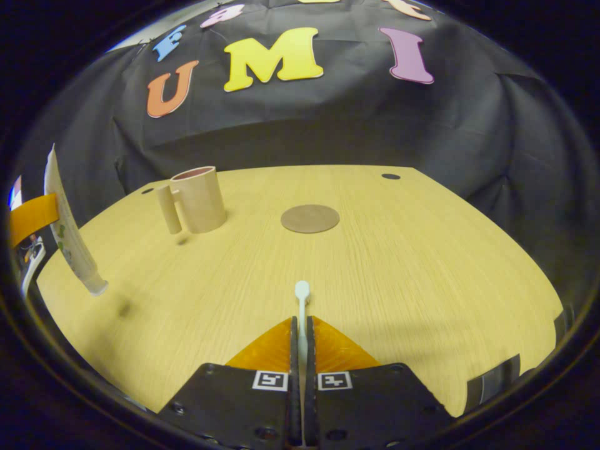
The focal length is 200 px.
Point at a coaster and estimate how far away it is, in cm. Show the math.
Pixel: (310, 219)
Edges: (280, 219), (339, 219)
Apparent size = 339 - 280 = 59 px
True size ≈ 9.2 cm
Distance = focal length * true size / apparent size = 200 * 9.2 / 59 = 31.2 cm
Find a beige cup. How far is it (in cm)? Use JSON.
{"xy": [197, 199], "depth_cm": 25.9}
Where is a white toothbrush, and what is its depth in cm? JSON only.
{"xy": [302, 300], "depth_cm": 16.1}
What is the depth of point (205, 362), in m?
0.11
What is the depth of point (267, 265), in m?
0.22
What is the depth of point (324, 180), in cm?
48.4
